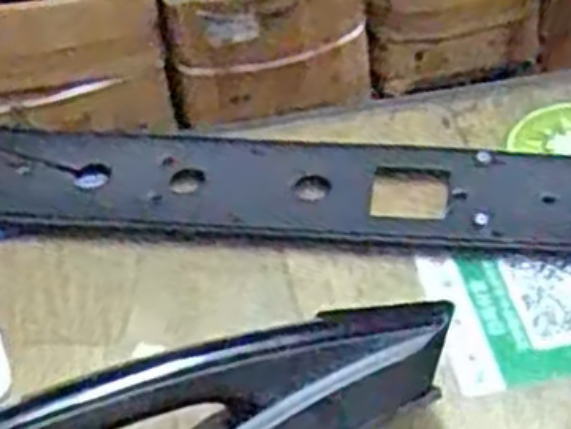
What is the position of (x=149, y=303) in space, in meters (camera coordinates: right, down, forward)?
(-0.067, 0.044, 0.551)

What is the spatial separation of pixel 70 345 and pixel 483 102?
30.7 cm

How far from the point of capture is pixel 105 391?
0.39 metres

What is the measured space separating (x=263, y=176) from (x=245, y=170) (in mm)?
12

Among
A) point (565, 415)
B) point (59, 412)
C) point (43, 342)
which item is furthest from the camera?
point (43, 342)

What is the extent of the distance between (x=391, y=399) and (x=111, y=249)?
20.6cm

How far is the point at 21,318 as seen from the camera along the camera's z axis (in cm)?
55.1

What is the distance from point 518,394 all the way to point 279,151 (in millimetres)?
200

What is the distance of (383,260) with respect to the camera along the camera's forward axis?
1.861 ft

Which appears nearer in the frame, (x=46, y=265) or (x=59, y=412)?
(x=59, y=412)

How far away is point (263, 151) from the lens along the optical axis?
0.62 meters

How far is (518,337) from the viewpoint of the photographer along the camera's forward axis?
0.53 meters

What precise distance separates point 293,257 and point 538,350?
0.434ft

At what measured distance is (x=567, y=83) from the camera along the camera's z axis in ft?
2.25

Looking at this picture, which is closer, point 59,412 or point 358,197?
point 59,412

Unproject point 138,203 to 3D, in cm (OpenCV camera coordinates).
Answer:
(-7.9, -0.6, 60.2)

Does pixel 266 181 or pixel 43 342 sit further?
pixel 266 181

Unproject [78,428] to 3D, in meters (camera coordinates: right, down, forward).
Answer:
(-0.072, 0.075, 0.393)

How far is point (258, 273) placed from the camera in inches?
22.05

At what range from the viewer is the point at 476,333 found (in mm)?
527

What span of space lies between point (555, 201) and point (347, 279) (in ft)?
0.42

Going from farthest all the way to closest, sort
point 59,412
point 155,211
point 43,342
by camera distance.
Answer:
point 155,211 > point 43,342 > point 59,412

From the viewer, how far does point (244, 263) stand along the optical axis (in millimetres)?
566
